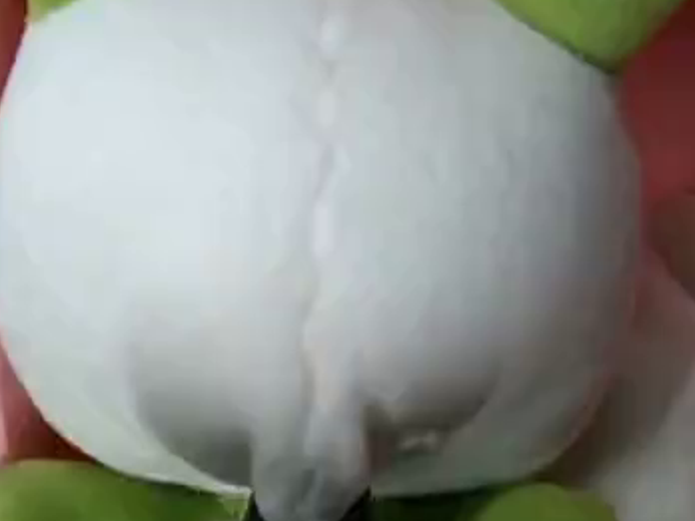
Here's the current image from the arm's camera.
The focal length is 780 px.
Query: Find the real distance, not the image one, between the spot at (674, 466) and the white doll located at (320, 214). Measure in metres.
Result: 0.113 metres.
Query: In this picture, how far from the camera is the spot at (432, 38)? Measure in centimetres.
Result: 12.5 centimetres.
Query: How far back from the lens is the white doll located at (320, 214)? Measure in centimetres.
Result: 12.4 centimetres.
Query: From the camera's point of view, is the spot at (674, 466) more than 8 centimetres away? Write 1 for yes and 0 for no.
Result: 1
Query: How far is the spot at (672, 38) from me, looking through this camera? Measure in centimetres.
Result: 21.2 centimetres.
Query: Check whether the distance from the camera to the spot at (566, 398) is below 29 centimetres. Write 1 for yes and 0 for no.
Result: 1
